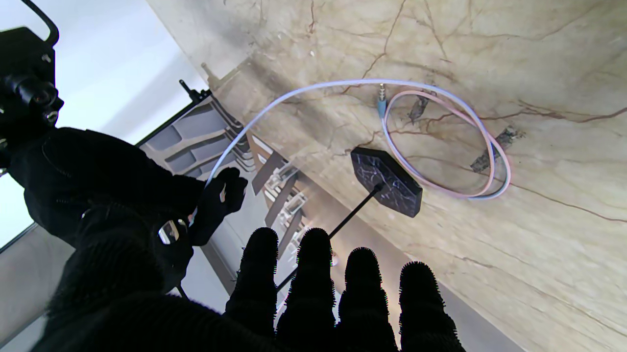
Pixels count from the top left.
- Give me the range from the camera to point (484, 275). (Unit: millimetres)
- 286 mm from the camera.
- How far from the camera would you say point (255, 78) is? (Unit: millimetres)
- Its depth is about 418 mm.
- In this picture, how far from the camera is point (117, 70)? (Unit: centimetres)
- The depth is 129.3 cm.
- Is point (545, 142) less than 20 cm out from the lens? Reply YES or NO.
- YES
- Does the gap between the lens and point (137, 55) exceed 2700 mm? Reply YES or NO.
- NO
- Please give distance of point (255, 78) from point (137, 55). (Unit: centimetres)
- approx 125.4 cm
